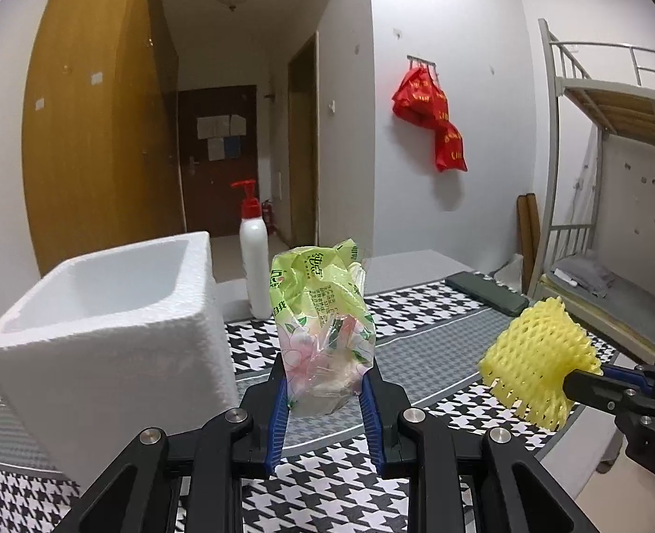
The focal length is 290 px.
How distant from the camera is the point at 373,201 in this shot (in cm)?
147.1

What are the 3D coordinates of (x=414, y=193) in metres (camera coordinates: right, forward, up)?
(0.485, 1.528, 0.410)

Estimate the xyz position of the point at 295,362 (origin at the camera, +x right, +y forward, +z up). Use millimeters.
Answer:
(-12, 102, -35)

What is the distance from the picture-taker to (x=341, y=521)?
5.84 inches

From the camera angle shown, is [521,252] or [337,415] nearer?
[337,415]

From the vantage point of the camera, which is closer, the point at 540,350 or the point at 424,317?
the point at 540,350

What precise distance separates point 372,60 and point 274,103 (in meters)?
2.235

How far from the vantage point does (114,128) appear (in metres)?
0.990

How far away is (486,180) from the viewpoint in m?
1.707

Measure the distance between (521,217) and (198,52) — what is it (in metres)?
4.083

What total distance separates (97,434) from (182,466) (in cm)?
11.8

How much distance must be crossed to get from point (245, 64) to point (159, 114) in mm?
1760

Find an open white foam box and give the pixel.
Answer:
[99,314]

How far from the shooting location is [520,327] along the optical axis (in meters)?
0.146

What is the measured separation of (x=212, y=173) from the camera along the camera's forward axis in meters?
3.463

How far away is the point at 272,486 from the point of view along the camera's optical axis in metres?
0.177

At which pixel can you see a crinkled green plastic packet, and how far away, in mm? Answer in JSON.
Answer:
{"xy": [321, 326], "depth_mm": 109}

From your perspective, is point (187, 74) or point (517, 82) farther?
point (187, 74)

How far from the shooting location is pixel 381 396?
8.7 cm
